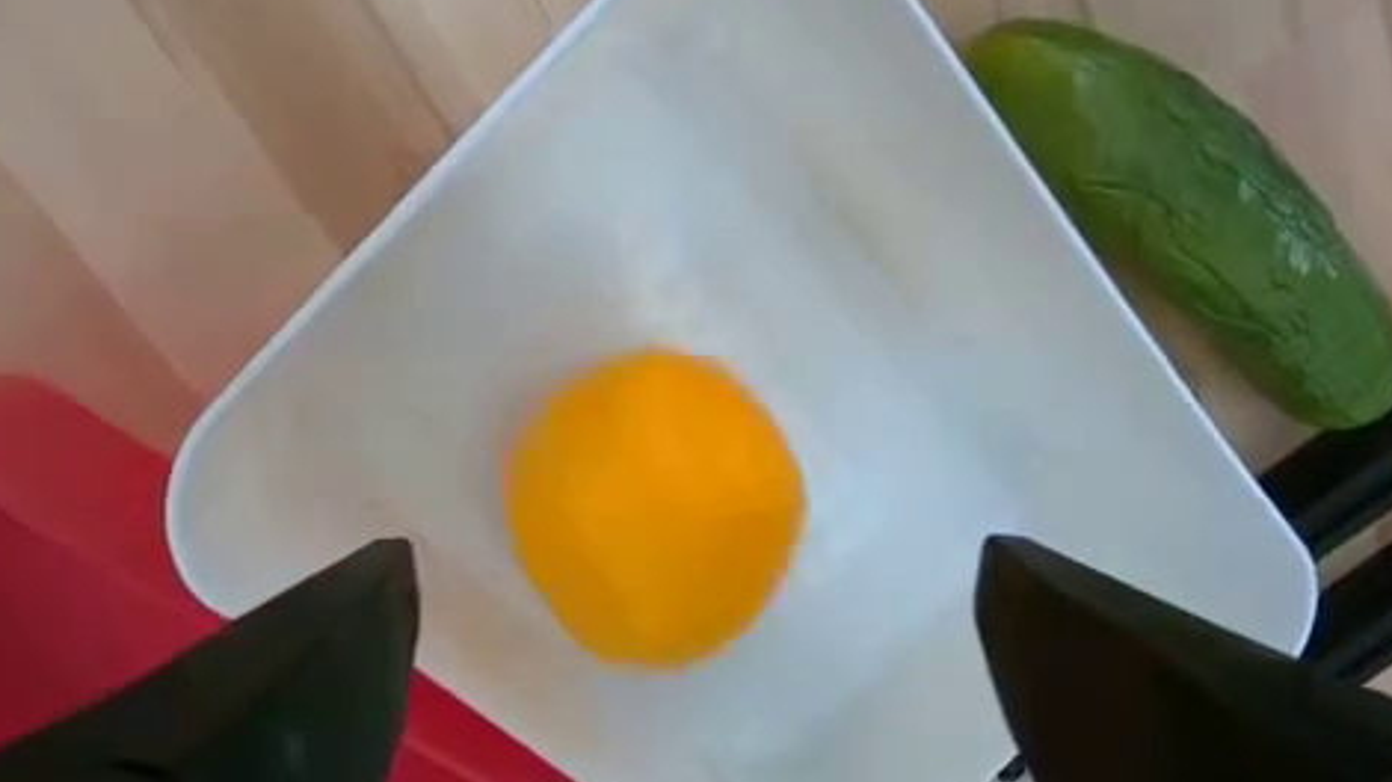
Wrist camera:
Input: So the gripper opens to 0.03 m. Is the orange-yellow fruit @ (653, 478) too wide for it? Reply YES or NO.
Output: YES
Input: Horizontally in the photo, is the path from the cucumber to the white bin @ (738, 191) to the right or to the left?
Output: left
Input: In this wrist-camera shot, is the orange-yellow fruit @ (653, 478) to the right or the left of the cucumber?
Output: left
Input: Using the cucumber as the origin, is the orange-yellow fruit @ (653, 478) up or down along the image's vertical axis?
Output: down
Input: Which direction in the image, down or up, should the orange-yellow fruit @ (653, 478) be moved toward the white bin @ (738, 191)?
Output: up
